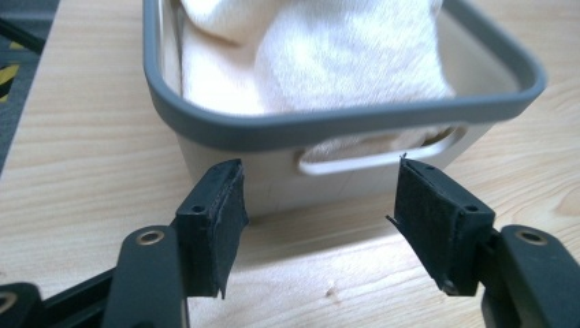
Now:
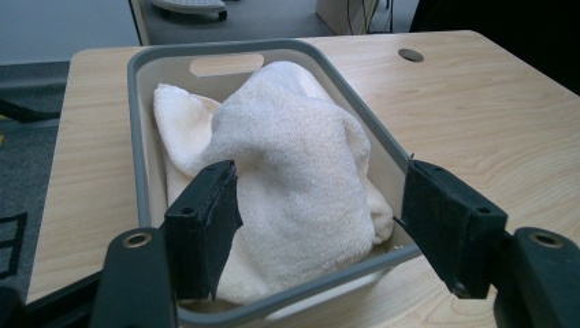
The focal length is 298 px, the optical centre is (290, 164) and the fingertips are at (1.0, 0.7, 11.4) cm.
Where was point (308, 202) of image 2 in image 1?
[368, 25]
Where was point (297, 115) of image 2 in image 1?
out of view
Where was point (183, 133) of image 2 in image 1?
out of view
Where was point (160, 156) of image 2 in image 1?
[174, 8]
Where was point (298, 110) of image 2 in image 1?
out of view
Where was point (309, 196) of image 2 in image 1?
[371, 17]
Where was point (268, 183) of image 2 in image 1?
[313, 14]
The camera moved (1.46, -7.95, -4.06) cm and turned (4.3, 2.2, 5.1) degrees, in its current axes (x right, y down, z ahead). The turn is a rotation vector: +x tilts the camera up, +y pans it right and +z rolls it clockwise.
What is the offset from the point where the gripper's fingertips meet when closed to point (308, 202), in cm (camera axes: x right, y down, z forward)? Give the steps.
In image 1: (368, 25)
Lens distortion: small
Without the rotation = (368, 25) rotated by (-4.3, -2.2, -5.1) degrees = (342, 47)
Disparity in y = 47 - 202 = -155 px
Pixels from centre = 47 - 164 = -117 px
Depth = (focal length * move down - pixels from centre * move ahead) / disparity = (298 * (-7.95) - (-117) * (-4.06)) / (-155) = (-2369.1 - 475.02) / (-155) = -2844.12 / (-155) = 18.3 cm
Right of the camera = (x - centre x) * depth / focal length = (308 - 290) * 18.3 / 298 = 1.1 cm
Down from the camera = (y - centre y) * depth / focal length = (202 - 164) * 18.3 / 298 = 2.3 cm
Offset = (right, down, depth) - fingertips = (1.1, 2.3, 18.3) - (1.0, 0.7, 11.4) = (0.1, 1.6, 6.9) cm
Would the fingertips close on that exact spot? no
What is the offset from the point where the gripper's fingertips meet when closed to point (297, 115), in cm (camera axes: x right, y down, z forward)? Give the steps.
In image 1: out of view, so can't triangulate
Depth ~ 19.1 cm
Right of the camera = (x - centre x) * depth / focal length = (297 - 290) * 19.1 / 298 = 0.4 cm
Down from the camera = (y - centre y) * depth / focal length = (115 - 164) * 19.1 / 298 = -3.1 cm
Offset = (right, down, depth) - fingertips = (0.4, -3.1, 19.1) - (1.0, 0.7, 11.4) = (-0.6, -3.8, 7.7) cm
Would the fingertips close on that exact spot? no
